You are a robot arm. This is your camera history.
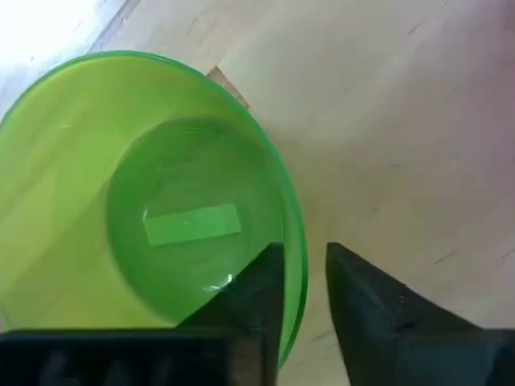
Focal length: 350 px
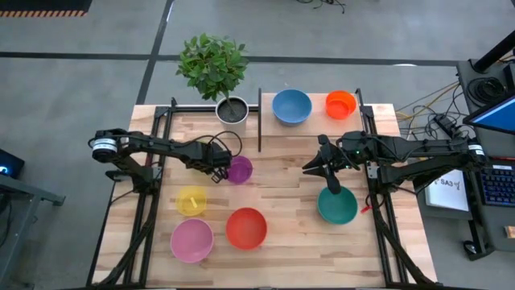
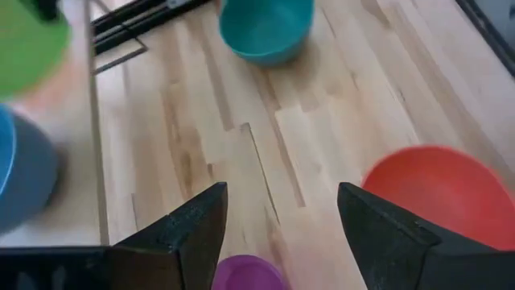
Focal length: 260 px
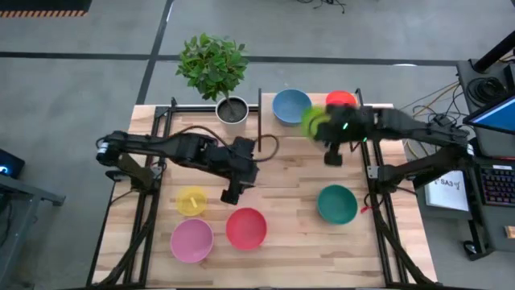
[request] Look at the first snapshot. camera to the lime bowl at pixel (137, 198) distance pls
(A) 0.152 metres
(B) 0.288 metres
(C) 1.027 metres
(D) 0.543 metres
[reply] A
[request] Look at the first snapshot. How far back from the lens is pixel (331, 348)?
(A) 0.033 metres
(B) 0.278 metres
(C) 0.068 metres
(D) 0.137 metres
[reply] D
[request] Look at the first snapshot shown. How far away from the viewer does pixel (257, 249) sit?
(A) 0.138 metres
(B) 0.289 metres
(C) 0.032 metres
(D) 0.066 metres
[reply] A
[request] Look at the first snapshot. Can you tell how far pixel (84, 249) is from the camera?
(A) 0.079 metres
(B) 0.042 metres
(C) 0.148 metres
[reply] C
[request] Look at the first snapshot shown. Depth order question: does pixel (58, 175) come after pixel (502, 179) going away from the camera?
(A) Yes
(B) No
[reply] A
